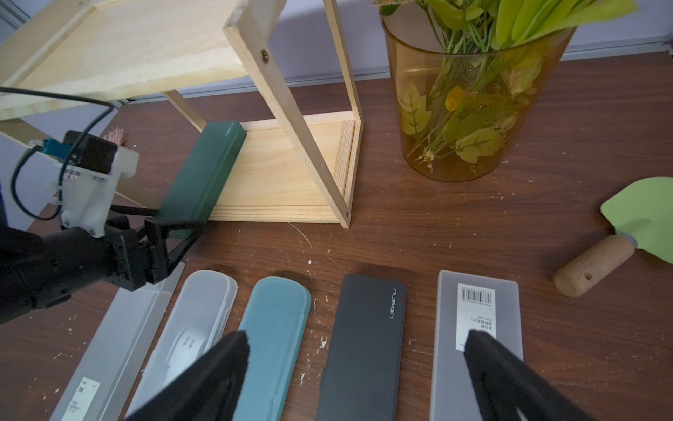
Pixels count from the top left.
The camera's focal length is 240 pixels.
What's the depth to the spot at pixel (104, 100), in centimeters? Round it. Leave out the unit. 16
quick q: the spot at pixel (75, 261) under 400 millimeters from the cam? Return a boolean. True
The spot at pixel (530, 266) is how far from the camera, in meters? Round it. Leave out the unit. 0.25
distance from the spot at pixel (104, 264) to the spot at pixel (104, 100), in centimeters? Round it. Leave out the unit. 17
